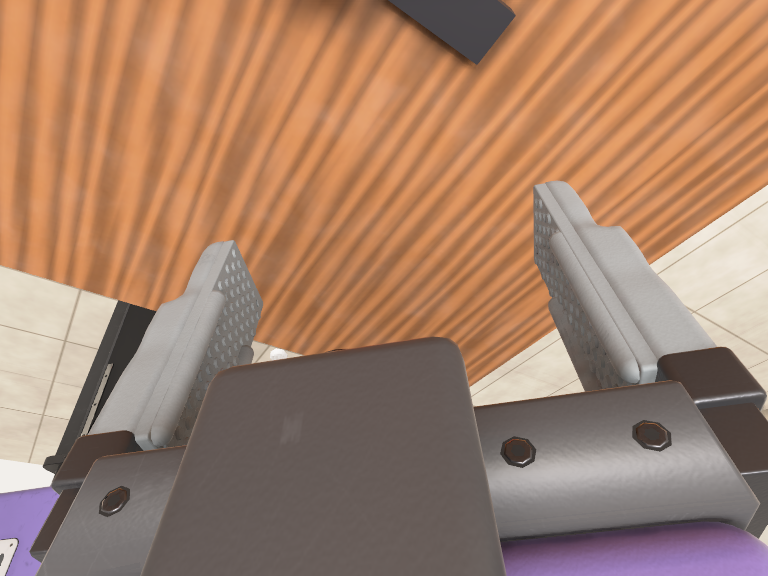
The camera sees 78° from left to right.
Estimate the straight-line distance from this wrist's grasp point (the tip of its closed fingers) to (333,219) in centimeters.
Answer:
27.7

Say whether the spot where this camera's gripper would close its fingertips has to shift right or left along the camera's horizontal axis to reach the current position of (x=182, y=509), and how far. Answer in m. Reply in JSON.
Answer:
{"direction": "left", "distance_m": 0.020}

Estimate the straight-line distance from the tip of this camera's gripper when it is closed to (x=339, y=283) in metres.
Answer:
0.34

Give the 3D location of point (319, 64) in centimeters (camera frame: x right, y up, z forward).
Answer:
(-4.4, 15.2, 32.4)

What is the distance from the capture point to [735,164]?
1.334 ft

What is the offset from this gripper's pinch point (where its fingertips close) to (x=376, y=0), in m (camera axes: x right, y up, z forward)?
(-0.006, 0.166, 0.139)

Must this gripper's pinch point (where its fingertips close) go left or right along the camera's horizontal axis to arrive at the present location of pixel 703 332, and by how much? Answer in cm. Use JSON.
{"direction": "right", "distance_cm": 5.8}

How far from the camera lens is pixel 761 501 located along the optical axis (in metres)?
0.07

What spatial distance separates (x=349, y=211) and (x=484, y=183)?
0.12 m

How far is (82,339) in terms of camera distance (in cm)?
191.3

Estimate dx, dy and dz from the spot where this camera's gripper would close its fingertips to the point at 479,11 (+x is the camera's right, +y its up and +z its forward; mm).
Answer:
(58, 158, 136)

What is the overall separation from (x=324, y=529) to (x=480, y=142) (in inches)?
14.61

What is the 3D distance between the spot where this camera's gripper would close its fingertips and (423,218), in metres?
0.28

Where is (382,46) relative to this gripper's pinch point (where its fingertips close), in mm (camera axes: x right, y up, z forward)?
(-2, 148, 160)

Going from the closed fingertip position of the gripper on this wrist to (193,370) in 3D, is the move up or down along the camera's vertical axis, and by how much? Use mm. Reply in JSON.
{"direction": "down", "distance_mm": 32}

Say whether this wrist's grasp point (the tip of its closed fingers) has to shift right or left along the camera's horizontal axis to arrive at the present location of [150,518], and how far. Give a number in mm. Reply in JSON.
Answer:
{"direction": "left", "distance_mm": 35}

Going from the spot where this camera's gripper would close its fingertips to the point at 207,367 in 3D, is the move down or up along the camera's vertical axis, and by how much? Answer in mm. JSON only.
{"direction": "down", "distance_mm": 34}

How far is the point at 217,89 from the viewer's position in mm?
333

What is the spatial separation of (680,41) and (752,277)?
1.98 meters

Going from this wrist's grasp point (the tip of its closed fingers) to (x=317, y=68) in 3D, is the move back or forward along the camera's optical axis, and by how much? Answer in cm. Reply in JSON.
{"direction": "forward", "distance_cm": 16.8}
